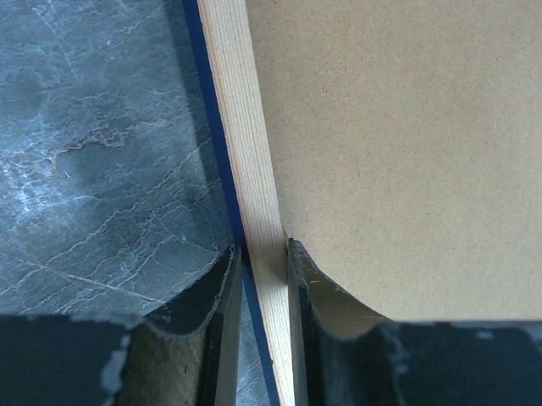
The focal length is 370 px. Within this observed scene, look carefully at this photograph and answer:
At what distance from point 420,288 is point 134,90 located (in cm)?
17.2

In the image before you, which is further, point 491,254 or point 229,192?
point 491,254

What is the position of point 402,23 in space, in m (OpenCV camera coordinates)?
(0.055, -0.075, 0.152)

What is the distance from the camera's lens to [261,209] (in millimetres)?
134

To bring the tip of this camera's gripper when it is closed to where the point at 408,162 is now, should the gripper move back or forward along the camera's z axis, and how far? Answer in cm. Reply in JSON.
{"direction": "forward", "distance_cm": 2.4}

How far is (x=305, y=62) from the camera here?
0.139 meters

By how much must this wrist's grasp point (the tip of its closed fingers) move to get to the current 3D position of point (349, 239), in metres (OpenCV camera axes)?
(0.039, -0.002, 0.022)

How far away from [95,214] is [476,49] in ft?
0.591

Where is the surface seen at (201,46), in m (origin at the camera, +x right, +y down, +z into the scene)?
(-0.022, -0.050, 0.117)

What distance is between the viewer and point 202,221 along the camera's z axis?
0.478 ft

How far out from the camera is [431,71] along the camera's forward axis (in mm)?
164

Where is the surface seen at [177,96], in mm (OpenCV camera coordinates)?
(-33, -38, 129)

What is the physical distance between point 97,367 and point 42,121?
109 millimetres

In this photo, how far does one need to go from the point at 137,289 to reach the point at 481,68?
0.185m

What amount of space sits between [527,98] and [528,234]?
8.6 cm

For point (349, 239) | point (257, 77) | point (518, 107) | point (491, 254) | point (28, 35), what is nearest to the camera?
point (28, 35)

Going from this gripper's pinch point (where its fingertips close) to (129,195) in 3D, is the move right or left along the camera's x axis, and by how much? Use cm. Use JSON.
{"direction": "left", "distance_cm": 4.9}

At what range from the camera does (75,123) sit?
0.389ft

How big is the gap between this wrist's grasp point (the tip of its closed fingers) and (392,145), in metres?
0.075

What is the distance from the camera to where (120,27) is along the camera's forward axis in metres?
0.116

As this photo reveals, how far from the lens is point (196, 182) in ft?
0.461

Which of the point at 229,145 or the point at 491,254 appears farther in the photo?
the point at 491,254

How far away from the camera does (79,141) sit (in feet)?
0.394

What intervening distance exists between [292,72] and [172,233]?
0.251ft

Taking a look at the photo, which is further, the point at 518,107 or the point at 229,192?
the point at 518,107

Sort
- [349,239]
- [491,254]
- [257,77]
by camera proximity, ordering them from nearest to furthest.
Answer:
[257,77]
[349,239]
[491,254]

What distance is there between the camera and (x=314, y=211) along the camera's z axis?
0.159 meters
